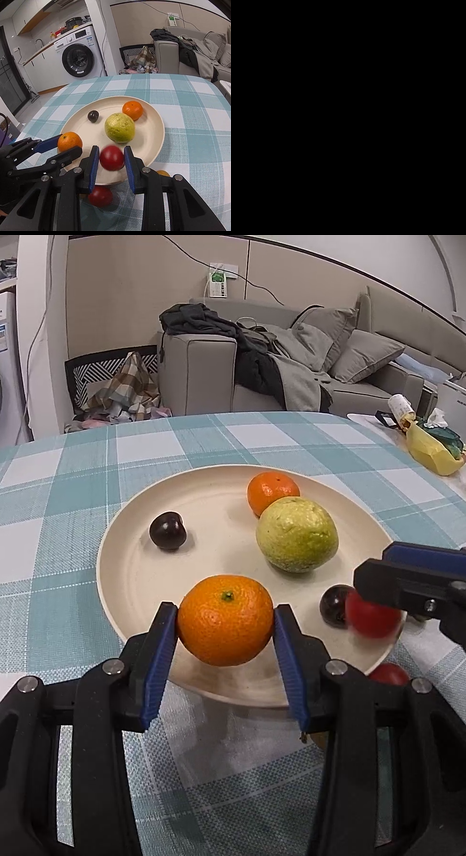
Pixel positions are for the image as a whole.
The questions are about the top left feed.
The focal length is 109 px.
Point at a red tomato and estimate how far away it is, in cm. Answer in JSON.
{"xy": [112, 157], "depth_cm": 10.9}
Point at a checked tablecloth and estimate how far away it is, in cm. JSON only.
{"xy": [195, 124], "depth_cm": 16.9}
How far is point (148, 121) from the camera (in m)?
0.199
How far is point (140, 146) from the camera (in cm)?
17.1
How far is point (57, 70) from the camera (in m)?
1.471
